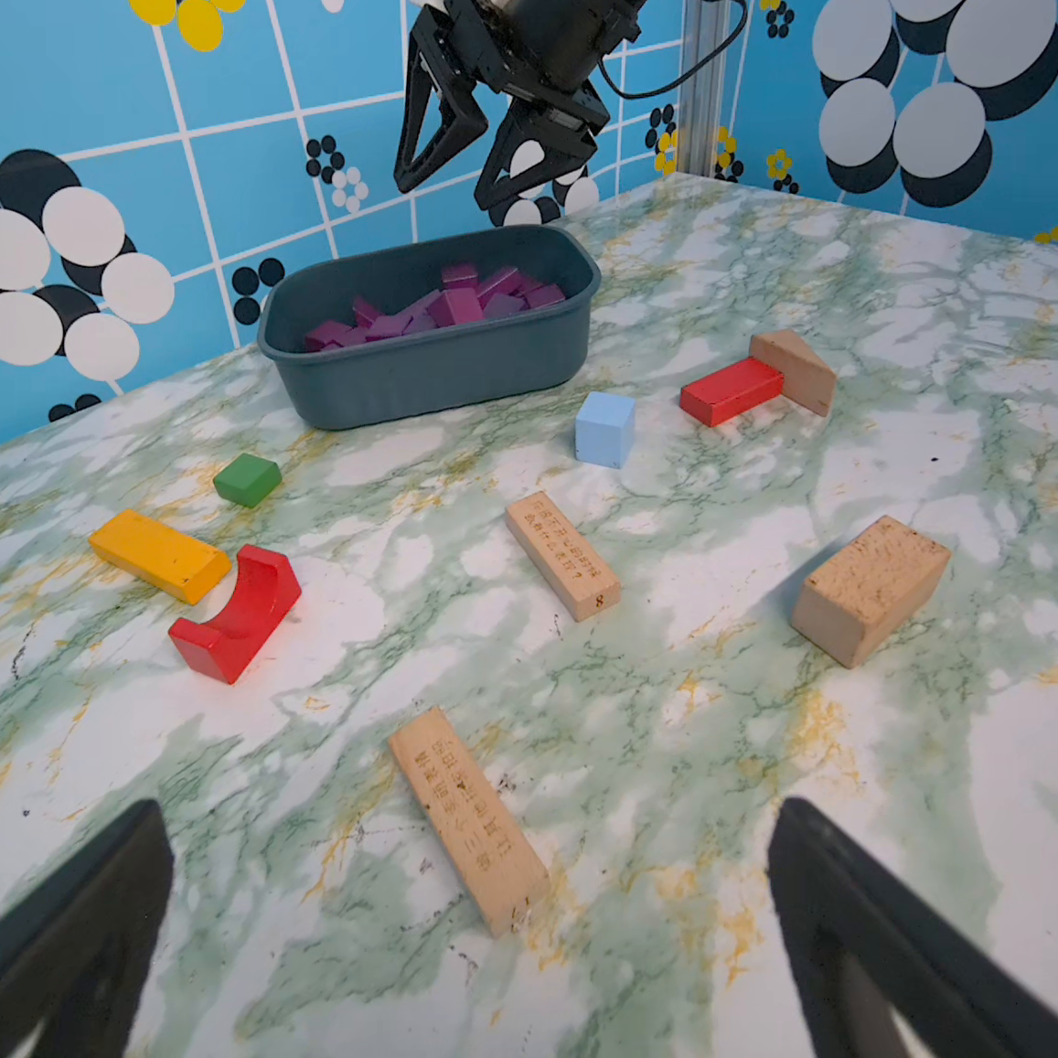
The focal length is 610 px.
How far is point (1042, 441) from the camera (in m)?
0.34
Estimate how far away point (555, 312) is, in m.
0.39
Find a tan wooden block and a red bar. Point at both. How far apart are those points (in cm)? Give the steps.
Tan wooden block: at (496, 861), depth ≈ 21.1 cm
Red bar: at (740, 385), depth ≈ 39.7 cm
Difference in the image plane ≈ 24.7 cm
Depth difference = 39.7 - 21.1 = 18.6 cm
Distance = sqrt(difference in the image plane^2 + depth difference^2) = sqrt(24.7^2 + 18.6^2) = 30.9 cm
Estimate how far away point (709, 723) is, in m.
0.25
